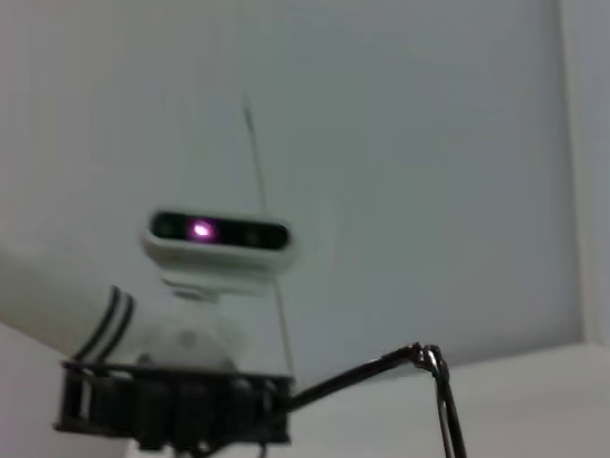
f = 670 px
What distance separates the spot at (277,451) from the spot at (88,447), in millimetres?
It's about 235 millimetres.
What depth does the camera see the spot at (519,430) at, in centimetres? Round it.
Maybe 64 centimetres.
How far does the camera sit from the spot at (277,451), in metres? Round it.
Depth: 0.66 metres.
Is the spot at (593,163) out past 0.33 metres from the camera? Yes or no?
Yes.
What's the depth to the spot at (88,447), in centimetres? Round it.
The camera is 75 centimetres from the spot at (88,447).
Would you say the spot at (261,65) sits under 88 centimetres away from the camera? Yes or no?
Yes.
